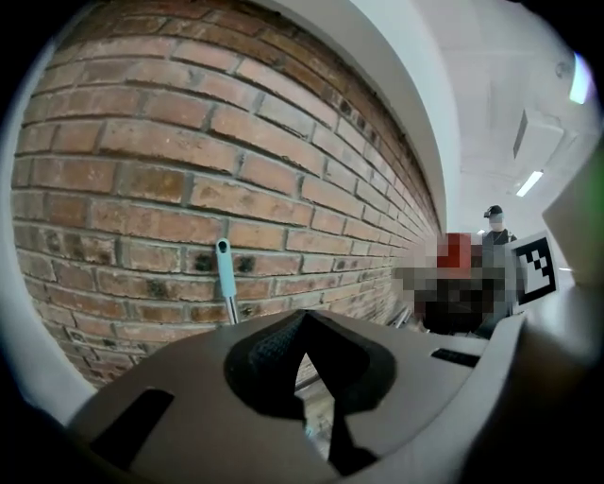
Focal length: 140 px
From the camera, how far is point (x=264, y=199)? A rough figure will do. 0.25m
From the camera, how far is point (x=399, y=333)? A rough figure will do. 0.06m
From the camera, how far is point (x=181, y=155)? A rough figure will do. 0.15m
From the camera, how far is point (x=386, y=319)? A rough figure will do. 1.22m
